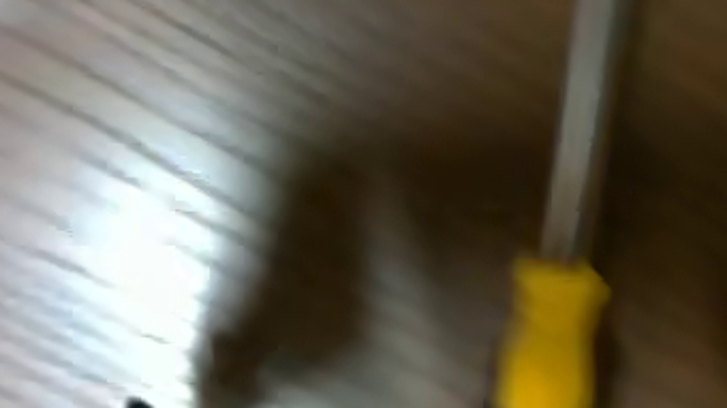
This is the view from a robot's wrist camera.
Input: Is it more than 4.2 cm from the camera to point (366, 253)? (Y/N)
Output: Y
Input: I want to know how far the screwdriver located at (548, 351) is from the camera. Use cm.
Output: 8.6
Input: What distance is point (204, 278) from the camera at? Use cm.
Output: 10.5
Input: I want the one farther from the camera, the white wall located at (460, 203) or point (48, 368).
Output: white wall not visible
